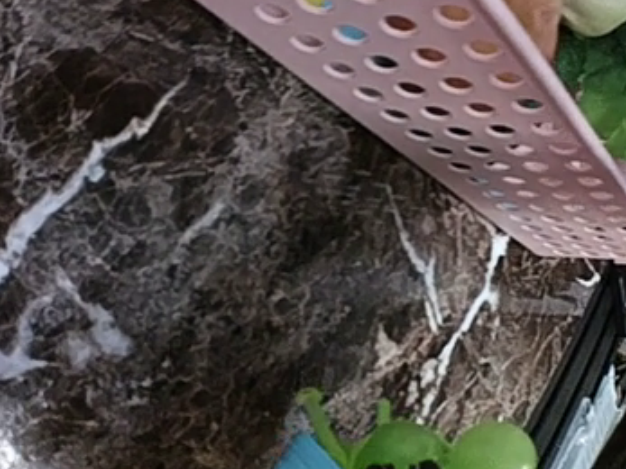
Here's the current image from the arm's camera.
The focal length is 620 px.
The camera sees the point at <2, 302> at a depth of 5.0 inches.
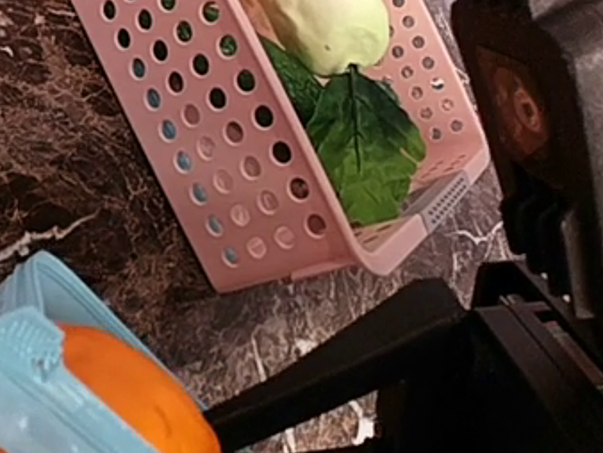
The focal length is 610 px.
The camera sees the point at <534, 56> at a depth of 3.0 inches.
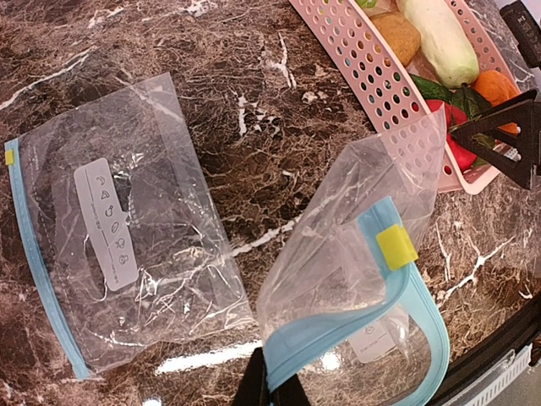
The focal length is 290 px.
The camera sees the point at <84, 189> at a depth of 8.4 inches.
